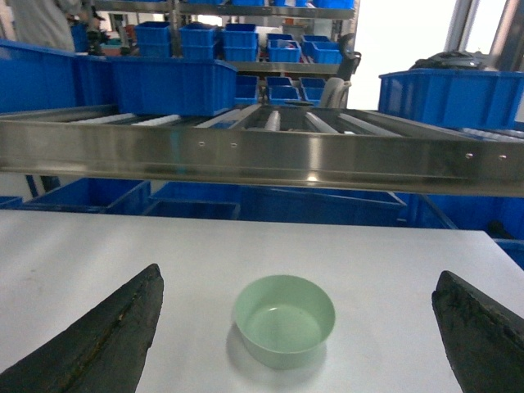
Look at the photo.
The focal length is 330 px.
the green bowl @ (284, 321) forward offset from the jaw tips along the gripper's pointing direction: 8.5 inches
vertical gripper jog to the green bowl @ (284, 321) in wrist frame: Down by 10.6 inches
